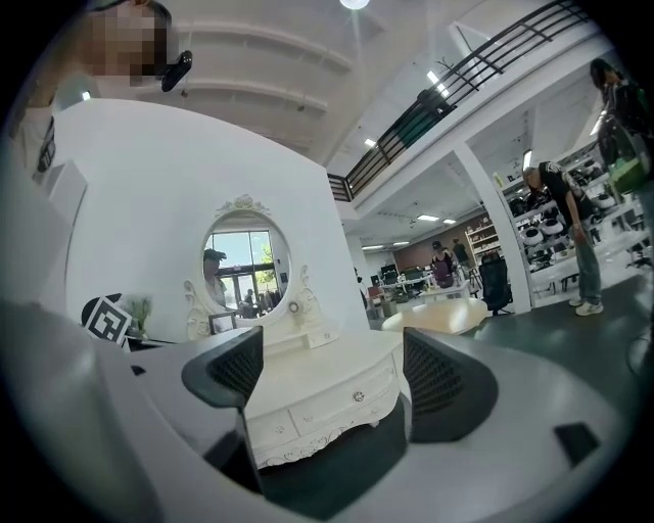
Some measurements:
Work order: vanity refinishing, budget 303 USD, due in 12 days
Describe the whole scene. A white vanity table with an ornate mirror stands against a curved white wall in a large, bright indoor space. Behind it are desks, shelves of equipment and several people, with a railed upper level above. Two black gripper fingers reach into the foreground.
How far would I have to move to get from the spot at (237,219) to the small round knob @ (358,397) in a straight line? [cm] 98.0
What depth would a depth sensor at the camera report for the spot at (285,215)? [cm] 92.9
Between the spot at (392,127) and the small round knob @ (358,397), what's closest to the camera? small round knob @ (358,397)
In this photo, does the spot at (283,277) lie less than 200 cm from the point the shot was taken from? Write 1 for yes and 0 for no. 1
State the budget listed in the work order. 303 USD
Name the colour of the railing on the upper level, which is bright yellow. It's dark, not yellow.
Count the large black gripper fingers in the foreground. There are two black gripper fingers.
